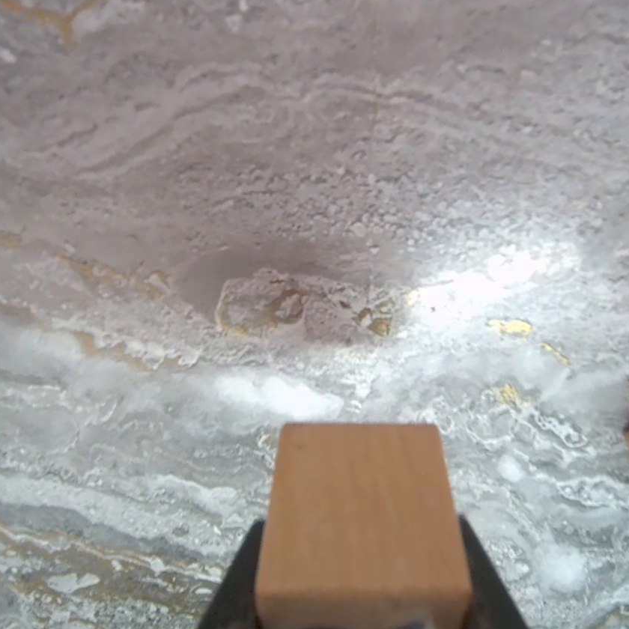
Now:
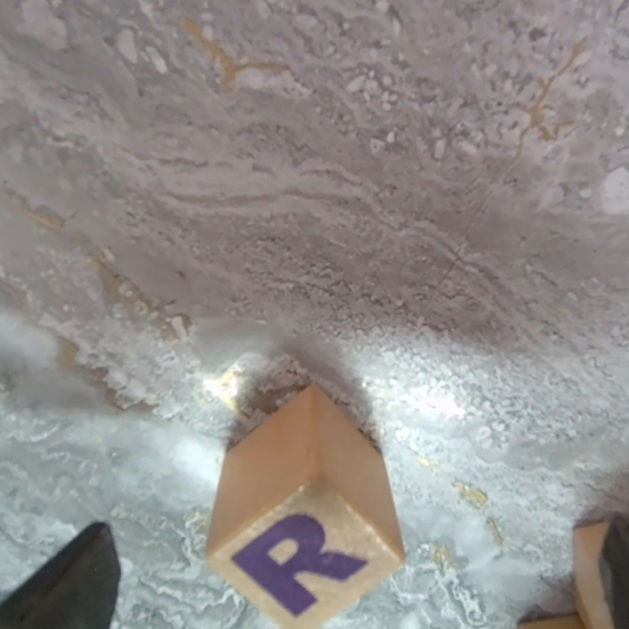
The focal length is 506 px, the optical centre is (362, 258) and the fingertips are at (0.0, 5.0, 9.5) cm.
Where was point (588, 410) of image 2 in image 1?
[607, 190]
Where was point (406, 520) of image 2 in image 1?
[456, 374]
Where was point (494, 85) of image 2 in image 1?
out of view
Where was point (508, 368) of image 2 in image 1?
[490, 186]
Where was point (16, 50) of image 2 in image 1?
out of view
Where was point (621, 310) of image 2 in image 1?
[596, 61]
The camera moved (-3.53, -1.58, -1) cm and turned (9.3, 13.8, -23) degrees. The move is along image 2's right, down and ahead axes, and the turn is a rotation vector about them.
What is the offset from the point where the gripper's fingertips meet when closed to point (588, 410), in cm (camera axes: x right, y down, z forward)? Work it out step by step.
Match in image 1: (607, 190)
Lens distortion: small
With the camera's turn undone = (607, 190) rotated by (-9.3, -13.8, 23) degrees = (464, 343)
Disparity in x = 464 - 588 = -124 px
Pixels from centre = 464 - 362 = 102 px
Depth = (focal length * move right - pixels from centre * move ahead) / disparity = (506 * (-3.53) - 102 * (-1)) / (-124) = (-1786.18 - (-102)) / (-124) = -1684.18 / (-124) = 13.6 cm
Right of the camera: about 6.1 cm
Down from the camera: about 3.9 cm
From the fingertips = (right, down, depth) - fingertips = (6.1, 3.9, 13.6) - (0.0, 5.0, 9.5) = (6.1, -1.1, 4.1) cm
Between the fingers? no
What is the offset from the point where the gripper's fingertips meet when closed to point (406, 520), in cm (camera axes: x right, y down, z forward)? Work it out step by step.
Match in image 1: (456, 374)
Lens distortion: small
With the camera's turn undone = (456, 374) rotated by (-9.3, -13.8, 23) degrees = (265, 467)
Disparity in x = 265 - 406 = -141 px
Pixels from centre = 265 - 362 = -97 px
Depth = (focal length * move right - pixels from centre * move ahead) / disparity = (506 * (-3.53) - (-97) * (-1)) / (-141) = (-1786.18 - 97) / (-141) = -1883.18 / (-141) = 13.4 cm
Right of the camera: about 1.2 cm
Down from the camera: about 6.5 cm
From the fingertips = (right, down, depth) - fingertips = (1.2, 6.5, 13.4) - (0.0, 5.0, 9.5) = (1.2, 1.5, 3.9) cm
Between the fingers? no
